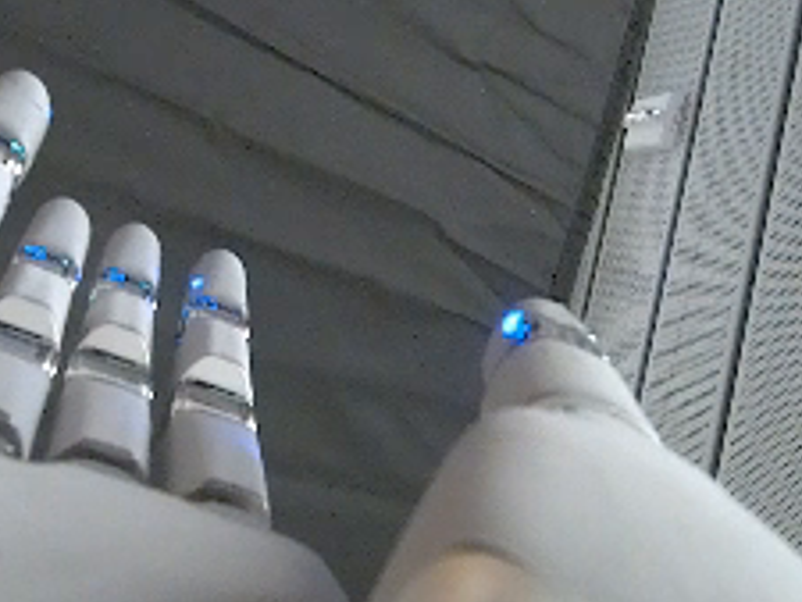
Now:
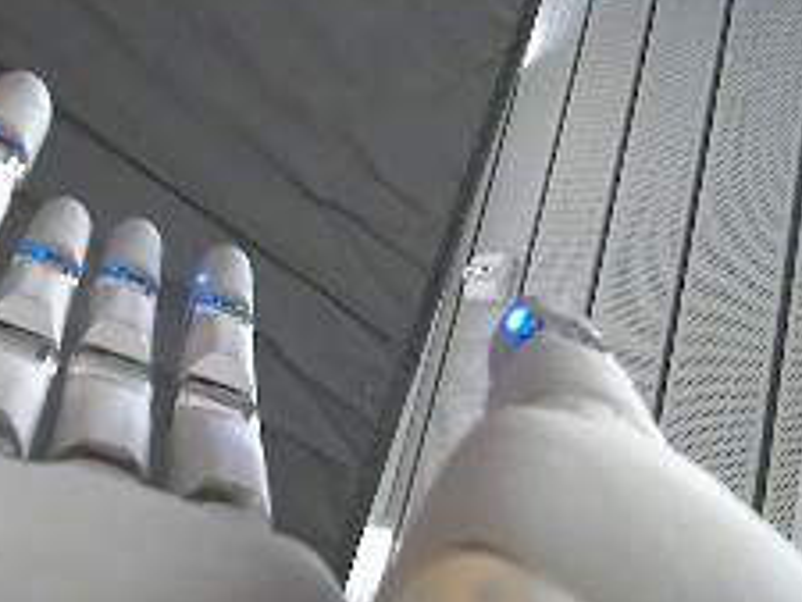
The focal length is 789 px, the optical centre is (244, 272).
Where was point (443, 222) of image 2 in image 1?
[610, 66]
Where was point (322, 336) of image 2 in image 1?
[481, 208]
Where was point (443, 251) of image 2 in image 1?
[612, 98]
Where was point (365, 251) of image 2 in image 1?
[524, 110]
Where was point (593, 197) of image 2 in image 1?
[778, 15]
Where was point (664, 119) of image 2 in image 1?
out of view
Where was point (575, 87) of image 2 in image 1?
out of view
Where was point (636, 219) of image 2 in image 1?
out of view
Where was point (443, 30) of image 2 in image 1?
out of view
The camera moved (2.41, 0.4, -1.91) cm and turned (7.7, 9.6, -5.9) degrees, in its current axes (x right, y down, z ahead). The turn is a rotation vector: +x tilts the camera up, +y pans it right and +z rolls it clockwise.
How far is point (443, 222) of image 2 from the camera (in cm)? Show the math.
In image 1: (610, 66)
Lens distortion: small, but non-square pixels can throw off triangulation
Depth ≈ 107.2 cm
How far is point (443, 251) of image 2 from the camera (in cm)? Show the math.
In image 1: (612, 98)
Lens distortion: small, but non-square pixels can throw off triangulation
Depth ≈ 107.1 cm
